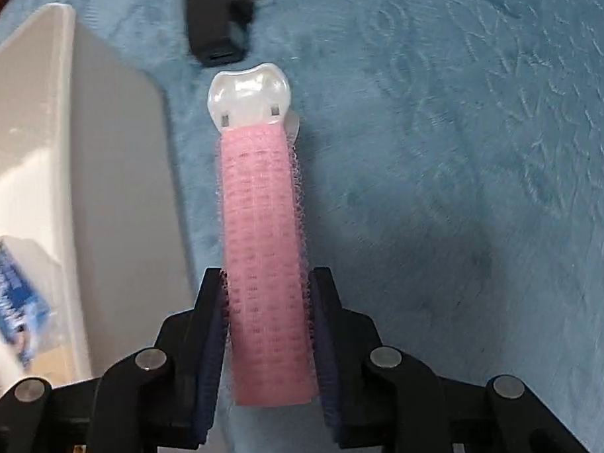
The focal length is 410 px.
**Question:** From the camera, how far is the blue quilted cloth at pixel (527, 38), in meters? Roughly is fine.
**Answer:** 0.15

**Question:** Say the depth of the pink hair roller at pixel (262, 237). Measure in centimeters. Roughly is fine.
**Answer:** 12

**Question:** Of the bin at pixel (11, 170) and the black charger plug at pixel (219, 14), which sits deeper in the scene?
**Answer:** bin

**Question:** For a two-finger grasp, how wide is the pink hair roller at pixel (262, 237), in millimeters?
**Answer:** 24

